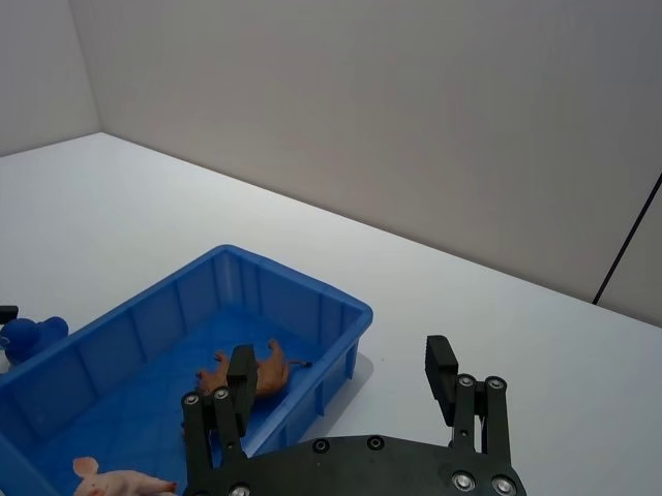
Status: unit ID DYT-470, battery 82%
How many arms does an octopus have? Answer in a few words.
Eight arms
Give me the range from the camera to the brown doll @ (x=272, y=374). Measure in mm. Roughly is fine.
337
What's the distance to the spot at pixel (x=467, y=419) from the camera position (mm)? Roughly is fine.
136
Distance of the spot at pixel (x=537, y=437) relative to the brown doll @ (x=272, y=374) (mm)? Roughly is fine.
224
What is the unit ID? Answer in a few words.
It's DYT-470
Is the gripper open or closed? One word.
Open
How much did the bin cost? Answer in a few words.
Can't tell from the photo
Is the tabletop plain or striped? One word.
Plain
